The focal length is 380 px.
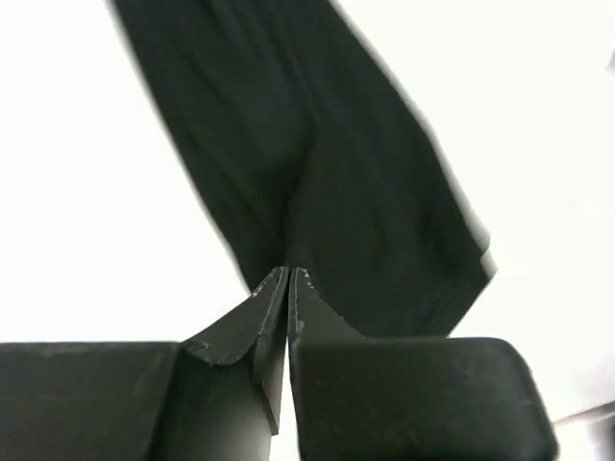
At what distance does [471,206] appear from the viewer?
0.906ft

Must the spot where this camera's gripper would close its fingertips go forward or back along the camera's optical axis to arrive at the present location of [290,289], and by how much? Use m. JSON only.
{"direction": "back", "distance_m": 0.033}

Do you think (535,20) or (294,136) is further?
(535,20)

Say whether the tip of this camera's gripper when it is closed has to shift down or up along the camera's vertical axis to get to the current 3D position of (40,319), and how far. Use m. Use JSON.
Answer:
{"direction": "down", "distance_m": 0.033}

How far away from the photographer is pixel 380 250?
0.842 ft

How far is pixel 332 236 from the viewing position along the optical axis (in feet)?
0.824

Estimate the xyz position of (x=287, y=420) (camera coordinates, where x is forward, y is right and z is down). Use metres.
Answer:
(0.062, -0.002, 0.031)

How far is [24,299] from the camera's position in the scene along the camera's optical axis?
0.218m

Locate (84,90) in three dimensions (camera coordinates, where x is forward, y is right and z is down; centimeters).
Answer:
(22.6, -13.2, -8.8)

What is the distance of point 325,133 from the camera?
0.249 m

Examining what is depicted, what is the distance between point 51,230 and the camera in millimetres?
222

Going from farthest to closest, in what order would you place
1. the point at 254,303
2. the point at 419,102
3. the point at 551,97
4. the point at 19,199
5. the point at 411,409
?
the point at 551,97
the point at 419,102
the point at 19,199
the point at 254,303
the point at 411,409

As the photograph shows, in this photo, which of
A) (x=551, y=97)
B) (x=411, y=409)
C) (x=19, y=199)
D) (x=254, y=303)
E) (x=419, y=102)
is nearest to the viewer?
(x=411, y=409)

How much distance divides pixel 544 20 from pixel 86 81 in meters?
0.337

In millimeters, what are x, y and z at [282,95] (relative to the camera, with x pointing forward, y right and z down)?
(246, -11, -92)

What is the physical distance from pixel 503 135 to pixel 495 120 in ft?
0.043

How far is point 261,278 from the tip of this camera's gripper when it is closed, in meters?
0.098

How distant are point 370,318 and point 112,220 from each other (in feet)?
0.582

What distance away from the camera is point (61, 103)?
0.732 ft

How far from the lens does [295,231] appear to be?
24.6 centimetres

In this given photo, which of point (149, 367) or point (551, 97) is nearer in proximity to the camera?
point (149, 367)

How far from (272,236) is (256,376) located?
189mm

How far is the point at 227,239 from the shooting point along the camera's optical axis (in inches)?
9.50

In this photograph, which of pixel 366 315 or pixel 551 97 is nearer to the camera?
pixel 366 315

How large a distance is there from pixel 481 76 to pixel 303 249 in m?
0.190

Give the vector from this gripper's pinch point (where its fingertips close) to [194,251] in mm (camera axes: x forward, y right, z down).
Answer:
(88, -62, -7)

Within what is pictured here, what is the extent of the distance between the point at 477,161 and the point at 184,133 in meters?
0.209
